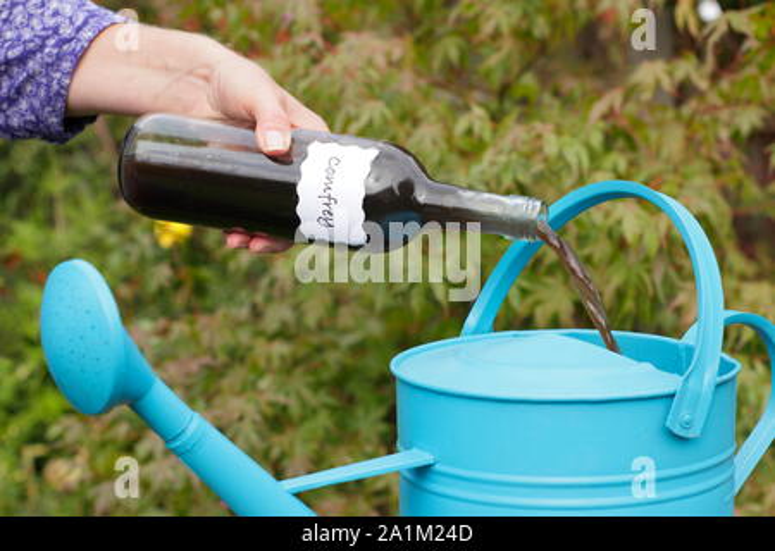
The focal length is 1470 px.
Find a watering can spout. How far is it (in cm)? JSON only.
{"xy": [135, 384], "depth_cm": 84.6}
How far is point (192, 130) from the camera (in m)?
1.084
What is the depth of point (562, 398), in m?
0.877
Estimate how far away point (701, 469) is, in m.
0.917
